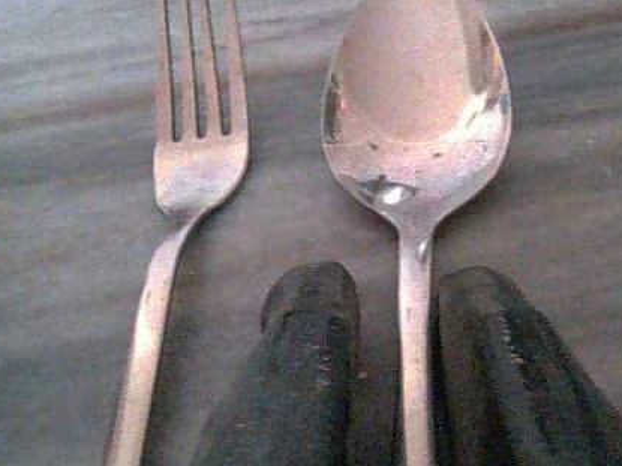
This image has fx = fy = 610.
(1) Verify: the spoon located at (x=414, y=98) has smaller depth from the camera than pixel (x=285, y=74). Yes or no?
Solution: yes
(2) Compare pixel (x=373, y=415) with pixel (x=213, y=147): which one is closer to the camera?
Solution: pixel (x=373, y=415)
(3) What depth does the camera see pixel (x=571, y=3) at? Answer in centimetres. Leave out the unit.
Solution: 15.5
